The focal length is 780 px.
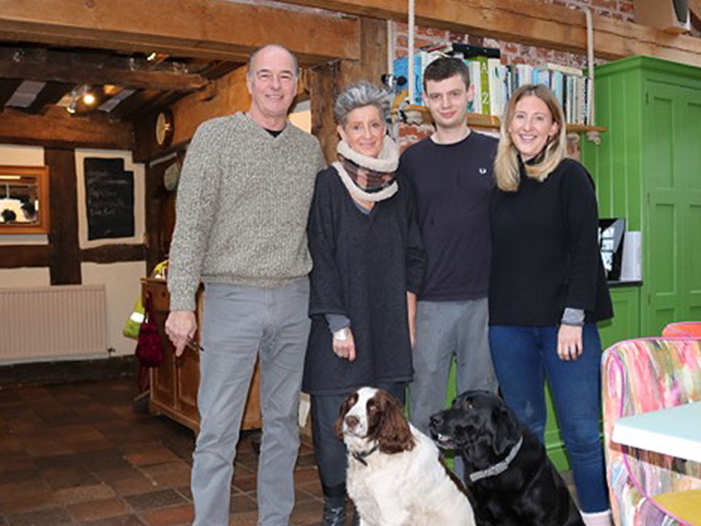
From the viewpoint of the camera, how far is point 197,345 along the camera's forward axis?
4651 mm

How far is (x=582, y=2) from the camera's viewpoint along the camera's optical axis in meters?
4.78

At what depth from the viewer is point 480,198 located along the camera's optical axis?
2735 millimetres

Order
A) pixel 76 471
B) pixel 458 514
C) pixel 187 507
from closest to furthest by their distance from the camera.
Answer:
pixel 458 514 → pixel 187 507 → pixel 76 471

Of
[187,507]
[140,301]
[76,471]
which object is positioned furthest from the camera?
[140,301]

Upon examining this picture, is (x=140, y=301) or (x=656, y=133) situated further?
(x=140, y=301)

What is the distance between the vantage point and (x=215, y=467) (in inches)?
100

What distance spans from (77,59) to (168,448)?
8.91 feet

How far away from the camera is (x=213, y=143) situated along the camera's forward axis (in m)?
2.49

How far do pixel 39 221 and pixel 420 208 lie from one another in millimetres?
5345

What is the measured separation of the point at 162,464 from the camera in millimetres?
4135

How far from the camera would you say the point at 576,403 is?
8.30 feet

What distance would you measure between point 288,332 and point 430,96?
943 millimetres

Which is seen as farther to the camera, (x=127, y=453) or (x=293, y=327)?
(x=127, y=453)

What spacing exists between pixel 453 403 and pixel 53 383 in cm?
543

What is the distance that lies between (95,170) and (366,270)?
17.9 ft

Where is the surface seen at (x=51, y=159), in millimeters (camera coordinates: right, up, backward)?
(-2738, 949, -7213)

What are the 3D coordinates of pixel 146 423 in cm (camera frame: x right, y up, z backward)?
(-134, -106, -513)

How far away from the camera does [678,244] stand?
14.7 ft

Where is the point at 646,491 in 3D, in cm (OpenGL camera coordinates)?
(72, -56, -189)

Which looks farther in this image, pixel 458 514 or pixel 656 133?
pixel 656 133

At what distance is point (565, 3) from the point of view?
4.68 meters

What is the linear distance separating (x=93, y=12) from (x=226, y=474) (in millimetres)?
2039
